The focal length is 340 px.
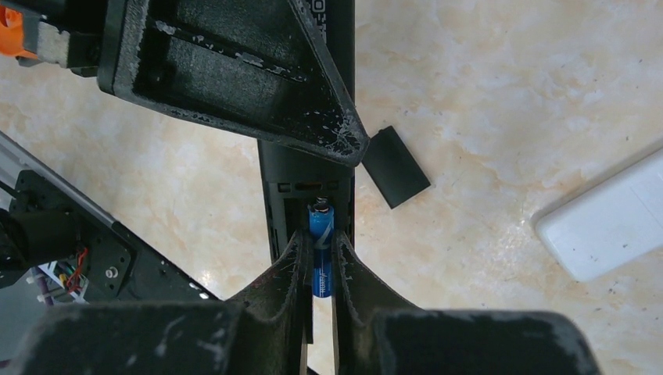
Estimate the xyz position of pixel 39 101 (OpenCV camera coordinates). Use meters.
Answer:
(-0.365, -0.111, 0.417)

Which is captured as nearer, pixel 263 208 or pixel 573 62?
pixel 573 62

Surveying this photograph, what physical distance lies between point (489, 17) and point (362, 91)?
11.3cm

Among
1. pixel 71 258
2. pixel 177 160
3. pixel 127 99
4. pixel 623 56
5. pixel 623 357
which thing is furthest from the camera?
pixel 71 258

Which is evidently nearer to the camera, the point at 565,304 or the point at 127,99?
the point at 127,99

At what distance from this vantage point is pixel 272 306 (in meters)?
0.070

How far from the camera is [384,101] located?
0.958 feet

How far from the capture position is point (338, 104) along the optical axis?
0.117m

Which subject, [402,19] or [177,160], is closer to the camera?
[402,19]

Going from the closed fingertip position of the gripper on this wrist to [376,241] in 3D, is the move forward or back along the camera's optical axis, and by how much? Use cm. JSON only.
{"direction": "forward", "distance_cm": 15.9}

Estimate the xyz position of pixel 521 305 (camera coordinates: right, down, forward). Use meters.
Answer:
(0.157, 0.095, 0.277)

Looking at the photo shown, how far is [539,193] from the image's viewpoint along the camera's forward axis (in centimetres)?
26.4

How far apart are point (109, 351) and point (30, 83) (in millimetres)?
545

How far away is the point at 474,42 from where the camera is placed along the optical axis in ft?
0.874

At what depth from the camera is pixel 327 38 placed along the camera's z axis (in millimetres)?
116

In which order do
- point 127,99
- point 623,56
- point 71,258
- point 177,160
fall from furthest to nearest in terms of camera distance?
1. point 71,258
2. point 177,160
3. point 623,56
4. point 127,99

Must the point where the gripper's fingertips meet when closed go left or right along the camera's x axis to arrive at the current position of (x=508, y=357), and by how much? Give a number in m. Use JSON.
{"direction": "right", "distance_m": 0.020}

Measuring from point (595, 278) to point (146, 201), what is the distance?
437 millimetres

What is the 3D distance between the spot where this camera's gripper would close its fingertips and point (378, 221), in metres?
0.163

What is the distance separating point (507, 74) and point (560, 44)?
4.0 cm

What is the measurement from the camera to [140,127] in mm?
374

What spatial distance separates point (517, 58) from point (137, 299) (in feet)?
1.513

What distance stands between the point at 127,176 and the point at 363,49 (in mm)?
300

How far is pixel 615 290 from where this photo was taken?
10.07 inches

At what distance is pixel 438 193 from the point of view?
11.31 inches

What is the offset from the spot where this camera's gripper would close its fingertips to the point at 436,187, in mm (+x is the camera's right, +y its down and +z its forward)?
(93, -23, 138)

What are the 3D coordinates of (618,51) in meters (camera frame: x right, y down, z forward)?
(0.205, -0.099, 0.240)
